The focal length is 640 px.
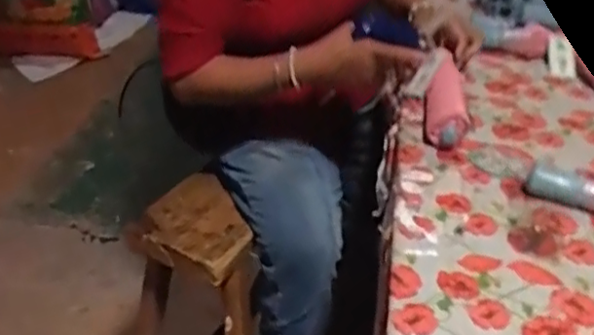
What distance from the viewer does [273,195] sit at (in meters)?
0.985

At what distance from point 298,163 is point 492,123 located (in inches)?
12.26

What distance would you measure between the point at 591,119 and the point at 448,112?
236 millimetres

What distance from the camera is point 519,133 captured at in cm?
84.1

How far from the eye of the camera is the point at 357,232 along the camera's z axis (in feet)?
3.881

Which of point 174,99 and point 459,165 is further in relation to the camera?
point 174,99

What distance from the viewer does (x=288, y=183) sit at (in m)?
0.996

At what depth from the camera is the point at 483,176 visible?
757 millimetres

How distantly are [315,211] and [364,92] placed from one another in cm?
20.5

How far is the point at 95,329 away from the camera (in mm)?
1408

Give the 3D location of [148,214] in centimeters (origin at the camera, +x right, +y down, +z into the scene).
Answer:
(-23.9, 7.6, 102.1)

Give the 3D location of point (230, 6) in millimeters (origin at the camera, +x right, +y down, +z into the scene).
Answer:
(-86, -207, 815)

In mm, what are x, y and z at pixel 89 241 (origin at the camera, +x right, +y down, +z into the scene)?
(-563, 202, 1721)

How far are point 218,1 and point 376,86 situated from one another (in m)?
0.356

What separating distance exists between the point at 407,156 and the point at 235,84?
0.268 metres

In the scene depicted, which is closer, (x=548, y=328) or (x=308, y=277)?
(x=548, y=328)

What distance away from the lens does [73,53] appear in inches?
88.35

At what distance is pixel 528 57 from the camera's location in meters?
1.025

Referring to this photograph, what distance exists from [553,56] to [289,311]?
0.577m

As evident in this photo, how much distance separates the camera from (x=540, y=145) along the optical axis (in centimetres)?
82.2

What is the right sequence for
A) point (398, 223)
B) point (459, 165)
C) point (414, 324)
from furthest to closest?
point (459, 165) > point (398, 223) > point (414, 324)

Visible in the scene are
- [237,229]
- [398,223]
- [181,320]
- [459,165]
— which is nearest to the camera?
[398,223]

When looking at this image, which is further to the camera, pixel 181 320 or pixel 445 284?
pixel 181 320
